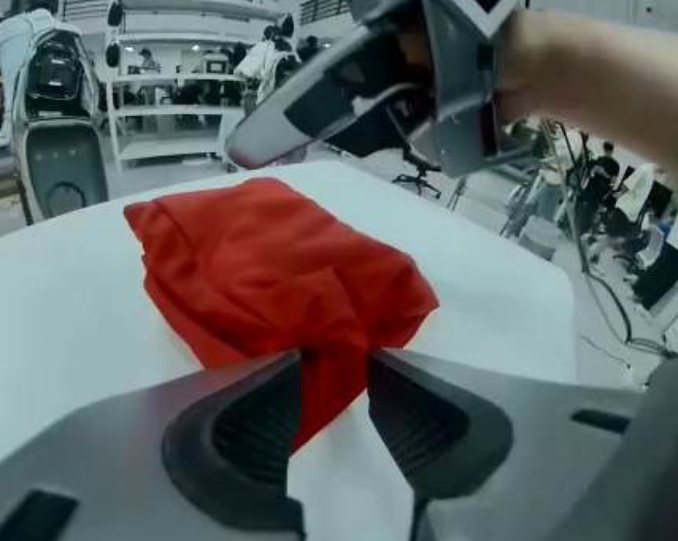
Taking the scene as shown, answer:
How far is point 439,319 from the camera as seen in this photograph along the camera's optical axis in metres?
0.238

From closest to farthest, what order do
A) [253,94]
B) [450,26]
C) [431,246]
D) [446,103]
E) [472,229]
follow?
[450,26]
[446,103]
[431,246]
[472,229]
[253,94]

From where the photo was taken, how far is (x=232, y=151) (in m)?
0.117

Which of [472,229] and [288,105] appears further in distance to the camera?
[472,229]

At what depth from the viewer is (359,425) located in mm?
151

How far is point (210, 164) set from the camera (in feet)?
7.873

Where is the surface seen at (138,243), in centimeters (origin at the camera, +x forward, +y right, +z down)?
(23.2, -23.6, -2.5)

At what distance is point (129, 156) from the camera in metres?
1.885

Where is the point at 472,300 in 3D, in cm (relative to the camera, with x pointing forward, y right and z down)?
(26.8, 15.8, 3.9)

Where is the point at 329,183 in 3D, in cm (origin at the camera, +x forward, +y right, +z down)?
(46.4, -1.9, -17.7)

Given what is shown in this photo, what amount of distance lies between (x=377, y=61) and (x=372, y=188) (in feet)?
1.381

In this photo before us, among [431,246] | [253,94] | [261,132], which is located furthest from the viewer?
[253,94]

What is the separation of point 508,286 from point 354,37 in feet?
1.142

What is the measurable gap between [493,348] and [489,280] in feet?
0.395

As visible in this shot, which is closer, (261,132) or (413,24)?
(413,24)

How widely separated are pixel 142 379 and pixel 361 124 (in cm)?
23.0

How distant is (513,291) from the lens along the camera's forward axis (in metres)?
0.294

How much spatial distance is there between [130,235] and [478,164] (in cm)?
36.2

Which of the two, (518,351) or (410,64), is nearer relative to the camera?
(410,64)

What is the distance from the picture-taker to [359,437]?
0.146m

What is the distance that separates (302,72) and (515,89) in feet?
0.361

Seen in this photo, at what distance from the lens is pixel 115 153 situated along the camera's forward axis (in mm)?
1764

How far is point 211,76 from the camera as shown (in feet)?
6.073
